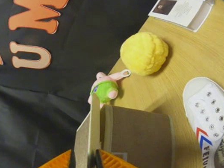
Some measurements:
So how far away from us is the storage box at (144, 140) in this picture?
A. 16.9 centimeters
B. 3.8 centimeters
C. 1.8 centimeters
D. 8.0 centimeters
A
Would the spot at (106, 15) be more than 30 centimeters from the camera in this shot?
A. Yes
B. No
A
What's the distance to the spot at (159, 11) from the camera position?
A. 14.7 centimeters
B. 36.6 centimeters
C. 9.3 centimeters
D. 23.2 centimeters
B
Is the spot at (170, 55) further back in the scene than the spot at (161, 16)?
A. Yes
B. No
B
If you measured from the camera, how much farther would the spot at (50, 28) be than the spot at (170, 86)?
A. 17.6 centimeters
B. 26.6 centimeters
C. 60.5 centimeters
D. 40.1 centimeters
B
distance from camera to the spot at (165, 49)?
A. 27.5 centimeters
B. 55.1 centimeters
A
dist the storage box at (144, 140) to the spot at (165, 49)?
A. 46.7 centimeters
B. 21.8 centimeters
B
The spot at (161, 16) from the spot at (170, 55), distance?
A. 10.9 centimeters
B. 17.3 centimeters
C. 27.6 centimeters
B
